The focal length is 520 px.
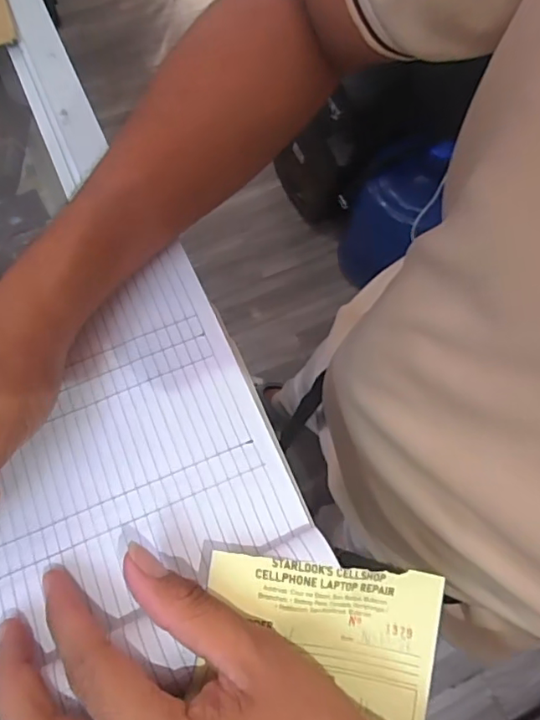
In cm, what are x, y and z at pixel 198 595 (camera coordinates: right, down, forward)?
(-3.0, 9.5, 21.0)

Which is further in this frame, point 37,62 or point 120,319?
point 37,62

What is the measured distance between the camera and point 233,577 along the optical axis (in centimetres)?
22.9

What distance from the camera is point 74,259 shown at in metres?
0.239

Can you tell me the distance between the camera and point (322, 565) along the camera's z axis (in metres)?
0.237

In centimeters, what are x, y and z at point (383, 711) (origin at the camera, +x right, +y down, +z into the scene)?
(4.7, 15.3, 24.1)

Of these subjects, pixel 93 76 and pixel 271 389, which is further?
pixel 93 76

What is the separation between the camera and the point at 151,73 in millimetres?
1744

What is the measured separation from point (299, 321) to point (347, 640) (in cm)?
125.9

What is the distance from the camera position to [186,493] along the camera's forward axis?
253mm

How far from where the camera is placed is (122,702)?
0.607ft

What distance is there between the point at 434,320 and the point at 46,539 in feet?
0.712

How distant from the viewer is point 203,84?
0.902ft

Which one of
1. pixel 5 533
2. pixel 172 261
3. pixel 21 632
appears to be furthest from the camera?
pixel 172 261

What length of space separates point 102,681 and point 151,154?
0.781 ft

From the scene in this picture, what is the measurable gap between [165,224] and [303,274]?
4.161 ft

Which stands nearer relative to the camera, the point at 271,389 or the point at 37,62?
the point at 37,62

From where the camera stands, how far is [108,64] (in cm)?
171.2

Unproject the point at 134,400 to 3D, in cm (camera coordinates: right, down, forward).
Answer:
(-7.2, 2.1, 26.7)

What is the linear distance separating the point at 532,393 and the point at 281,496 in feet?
0.383

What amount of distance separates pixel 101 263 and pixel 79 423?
0.275 ft

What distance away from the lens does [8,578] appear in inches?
9.09

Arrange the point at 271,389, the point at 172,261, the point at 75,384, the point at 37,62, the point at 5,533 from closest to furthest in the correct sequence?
the point at 5,533 → the point at 75,384 → the point at 172,261 → the point at 37,62 → the point at 271,389
